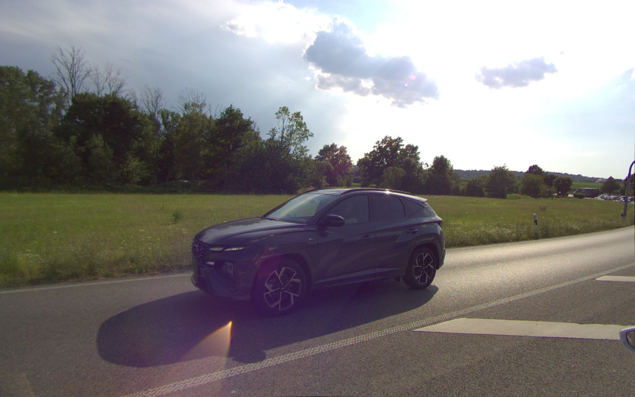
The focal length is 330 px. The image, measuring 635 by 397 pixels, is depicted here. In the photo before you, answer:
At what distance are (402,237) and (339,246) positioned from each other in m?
1.28

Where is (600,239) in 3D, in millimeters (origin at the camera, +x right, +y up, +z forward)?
(11582, -1521, 13450)

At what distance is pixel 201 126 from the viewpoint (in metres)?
49.2

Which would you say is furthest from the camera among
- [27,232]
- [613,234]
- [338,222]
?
[613,234]

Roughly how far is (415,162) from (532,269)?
65.0m

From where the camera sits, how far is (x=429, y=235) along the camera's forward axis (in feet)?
18.7

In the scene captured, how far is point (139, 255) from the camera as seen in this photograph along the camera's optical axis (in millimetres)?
6709

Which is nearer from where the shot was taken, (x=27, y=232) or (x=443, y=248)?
(x=443, y=248)

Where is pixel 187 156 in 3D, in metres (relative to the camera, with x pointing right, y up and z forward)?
(-19.60, 6.29, 48.01)

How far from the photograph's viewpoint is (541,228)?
15635 millimetres

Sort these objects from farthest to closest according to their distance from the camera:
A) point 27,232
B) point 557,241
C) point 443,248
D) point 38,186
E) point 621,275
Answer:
point 38,186
point 557,241
point 27,232
point 621,275
point 443,248

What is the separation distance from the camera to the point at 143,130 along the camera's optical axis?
4429 centimetres

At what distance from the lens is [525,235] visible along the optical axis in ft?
46.3

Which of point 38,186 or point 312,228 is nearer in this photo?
point 312,228

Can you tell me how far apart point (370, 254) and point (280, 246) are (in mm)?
1374

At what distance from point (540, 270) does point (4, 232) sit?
14251 mm

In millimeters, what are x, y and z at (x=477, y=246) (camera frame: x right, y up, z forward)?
(5057, -1408, 10483)

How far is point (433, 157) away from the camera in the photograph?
77210 millimetres

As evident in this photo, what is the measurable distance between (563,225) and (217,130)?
1867 inches

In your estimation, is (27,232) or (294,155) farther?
(294,155)

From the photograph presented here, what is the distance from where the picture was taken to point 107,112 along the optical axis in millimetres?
42646

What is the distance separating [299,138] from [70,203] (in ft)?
128

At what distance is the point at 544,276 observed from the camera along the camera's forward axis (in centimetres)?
637
